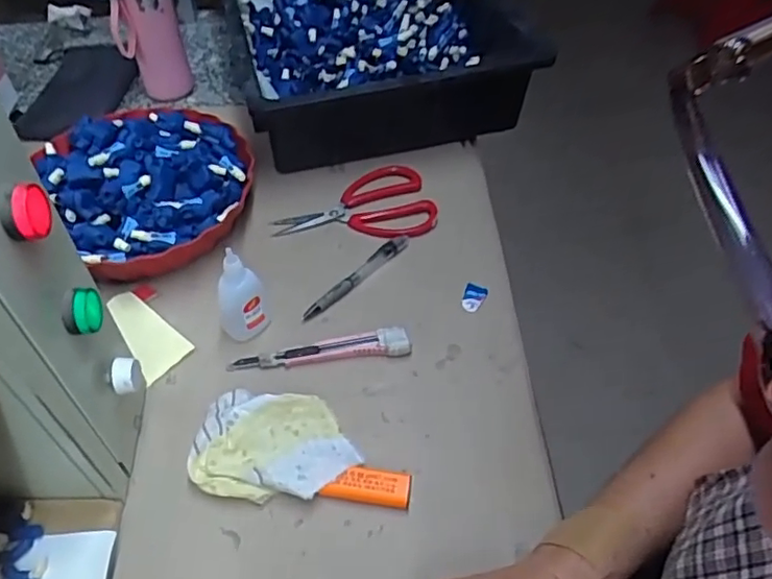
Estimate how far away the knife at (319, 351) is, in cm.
50.9
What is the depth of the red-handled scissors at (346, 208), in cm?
62.2
